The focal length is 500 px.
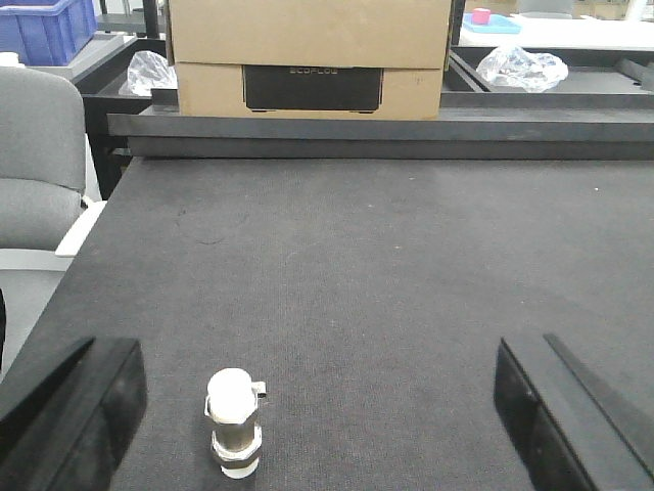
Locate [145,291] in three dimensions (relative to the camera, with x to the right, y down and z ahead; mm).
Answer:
(-202, 81, 595)

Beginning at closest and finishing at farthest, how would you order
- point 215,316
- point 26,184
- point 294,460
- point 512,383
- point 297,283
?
point 512,383, point 294,460, point 215,316, point 297,283, point 26,184

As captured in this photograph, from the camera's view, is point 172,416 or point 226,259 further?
point 226,259

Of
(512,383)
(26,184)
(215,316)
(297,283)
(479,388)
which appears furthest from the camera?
(26,184)

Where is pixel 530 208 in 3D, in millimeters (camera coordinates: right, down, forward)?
(339, -22, 802)

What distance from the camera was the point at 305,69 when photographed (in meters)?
0.849

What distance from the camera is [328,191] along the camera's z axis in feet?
2.677

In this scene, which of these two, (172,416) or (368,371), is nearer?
(172,416)

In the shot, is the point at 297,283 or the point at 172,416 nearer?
the point at 172,416

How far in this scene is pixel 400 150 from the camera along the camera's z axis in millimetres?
924

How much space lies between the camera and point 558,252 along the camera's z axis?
0.705 metres

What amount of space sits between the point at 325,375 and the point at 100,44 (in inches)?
55.51

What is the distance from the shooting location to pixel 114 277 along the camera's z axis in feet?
2.017

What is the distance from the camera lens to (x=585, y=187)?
0.869 m

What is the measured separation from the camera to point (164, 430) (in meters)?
0.442

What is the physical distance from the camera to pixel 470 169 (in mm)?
911

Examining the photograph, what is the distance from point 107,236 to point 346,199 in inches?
13.93

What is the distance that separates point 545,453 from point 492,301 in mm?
560

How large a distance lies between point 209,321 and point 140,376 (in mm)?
466

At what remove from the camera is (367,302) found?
597 mm

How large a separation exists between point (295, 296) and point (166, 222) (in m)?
0.243

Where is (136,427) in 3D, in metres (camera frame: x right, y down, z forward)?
(-0.038, 0.043, 0.107)

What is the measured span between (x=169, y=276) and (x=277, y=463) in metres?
0.281
